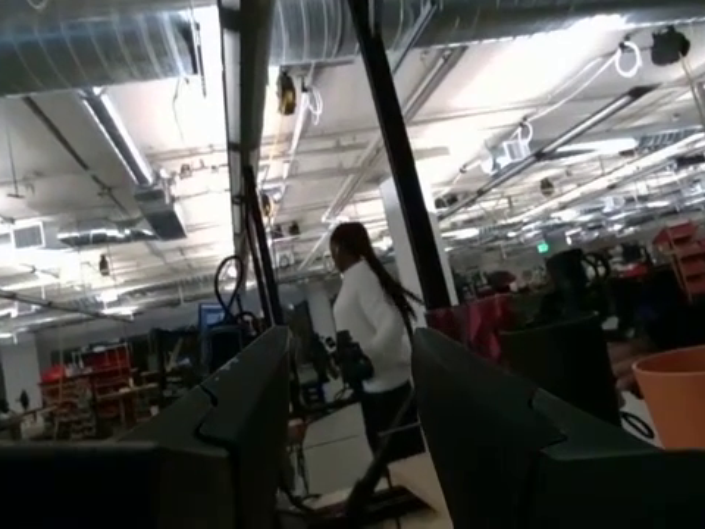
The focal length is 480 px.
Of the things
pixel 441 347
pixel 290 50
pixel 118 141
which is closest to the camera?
pixel 441 347

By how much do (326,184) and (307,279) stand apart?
1144mm

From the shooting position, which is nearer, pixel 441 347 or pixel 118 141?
pixel 441 347

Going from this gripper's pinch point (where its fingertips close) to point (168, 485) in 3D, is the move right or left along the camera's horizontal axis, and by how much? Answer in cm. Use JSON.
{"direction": "left", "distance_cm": 1.6}

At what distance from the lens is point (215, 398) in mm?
68

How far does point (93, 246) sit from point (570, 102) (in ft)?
17.254

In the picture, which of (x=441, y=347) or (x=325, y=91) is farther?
(x=325, y=91)

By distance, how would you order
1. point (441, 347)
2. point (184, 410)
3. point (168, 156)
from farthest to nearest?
point (168, 156)
point (441, 347)
point (184, 410)

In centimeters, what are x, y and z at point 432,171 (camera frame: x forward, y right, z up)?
(546.1, 89.1, 105.2)

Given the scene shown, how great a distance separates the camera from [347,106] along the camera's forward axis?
4.165m

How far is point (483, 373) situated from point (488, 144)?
565.2 centimetres

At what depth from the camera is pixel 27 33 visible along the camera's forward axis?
7.020 feet

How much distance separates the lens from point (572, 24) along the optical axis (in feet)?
10.051

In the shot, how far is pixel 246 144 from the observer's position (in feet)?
9.290

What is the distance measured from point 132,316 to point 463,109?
4.304 m

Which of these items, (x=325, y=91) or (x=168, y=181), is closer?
(x=325, y=91)

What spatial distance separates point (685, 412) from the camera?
0.258m

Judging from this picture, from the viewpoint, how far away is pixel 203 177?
4.562 meters

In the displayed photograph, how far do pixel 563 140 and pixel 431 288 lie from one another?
16.699ft

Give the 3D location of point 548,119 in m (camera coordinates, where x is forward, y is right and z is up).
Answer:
(5.073, 2.015, 1.495)

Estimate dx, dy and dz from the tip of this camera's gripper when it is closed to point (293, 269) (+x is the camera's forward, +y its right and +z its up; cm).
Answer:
(557.8, -72.4, -4.2)

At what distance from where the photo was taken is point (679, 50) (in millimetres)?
4083

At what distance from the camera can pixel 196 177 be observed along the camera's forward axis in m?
4.523

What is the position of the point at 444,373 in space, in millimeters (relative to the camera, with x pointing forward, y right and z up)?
(88, 16, -20)

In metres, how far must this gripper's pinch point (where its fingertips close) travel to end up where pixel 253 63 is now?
2.208

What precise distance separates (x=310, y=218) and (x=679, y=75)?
12.789 feet

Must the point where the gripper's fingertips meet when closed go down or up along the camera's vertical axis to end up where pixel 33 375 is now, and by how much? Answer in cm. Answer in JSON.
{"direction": "down", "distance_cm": 124.3}
